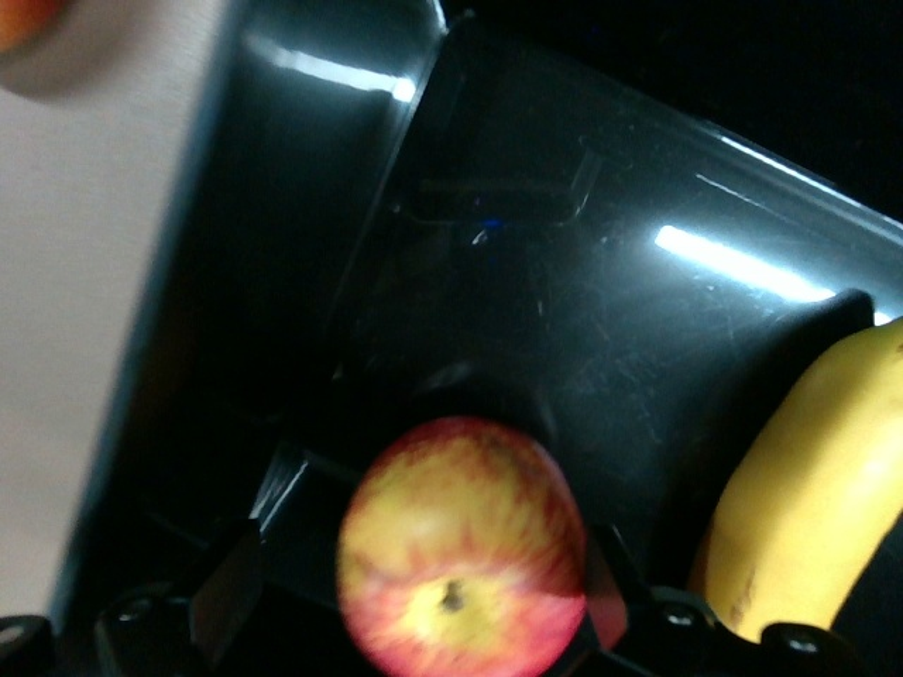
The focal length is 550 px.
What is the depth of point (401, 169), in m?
0.18
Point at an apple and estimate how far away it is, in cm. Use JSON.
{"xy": [462, 552], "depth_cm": 13.2}
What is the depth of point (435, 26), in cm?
16.6
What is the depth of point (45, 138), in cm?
18.6
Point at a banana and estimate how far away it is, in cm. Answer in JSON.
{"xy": [811, 509], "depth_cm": 15.3}
